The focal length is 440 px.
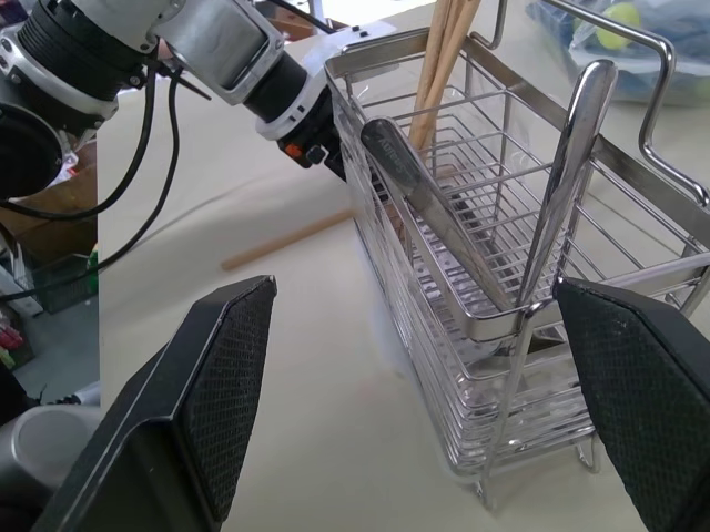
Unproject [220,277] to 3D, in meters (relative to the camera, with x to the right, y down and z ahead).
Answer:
(-0.097, 0.009, 0.335)

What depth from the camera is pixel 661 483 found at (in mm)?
65

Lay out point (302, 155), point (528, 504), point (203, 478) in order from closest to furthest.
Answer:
point (203, 478), point (528, 504), point (302, 155)

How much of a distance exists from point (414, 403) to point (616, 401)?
175 millimetres

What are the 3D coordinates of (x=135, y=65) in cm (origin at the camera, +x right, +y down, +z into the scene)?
(-13.0, -12.3, 26.8)

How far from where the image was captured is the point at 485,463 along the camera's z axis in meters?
0.186

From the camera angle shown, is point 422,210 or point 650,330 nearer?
point 650,330

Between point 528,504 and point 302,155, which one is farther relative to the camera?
point 302,155

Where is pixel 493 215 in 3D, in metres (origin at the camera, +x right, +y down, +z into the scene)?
(0.089, -0.031, 0.271)

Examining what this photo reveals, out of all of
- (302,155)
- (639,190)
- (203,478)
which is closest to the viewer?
(203,478)

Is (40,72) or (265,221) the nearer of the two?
(40,72)

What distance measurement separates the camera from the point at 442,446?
226mm

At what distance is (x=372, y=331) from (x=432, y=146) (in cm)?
12.0

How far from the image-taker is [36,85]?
0.252 m

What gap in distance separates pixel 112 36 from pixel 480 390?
0.268 meters

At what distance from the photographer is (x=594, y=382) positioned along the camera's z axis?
0.278 feet

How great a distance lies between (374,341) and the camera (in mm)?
276

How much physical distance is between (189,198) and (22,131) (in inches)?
6.53

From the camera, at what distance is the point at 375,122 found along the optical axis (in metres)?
0.133

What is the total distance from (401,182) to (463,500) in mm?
158

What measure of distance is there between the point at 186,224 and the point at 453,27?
0.868 feet

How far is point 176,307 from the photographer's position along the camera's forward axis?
320mm

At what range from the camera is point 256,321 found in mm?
89
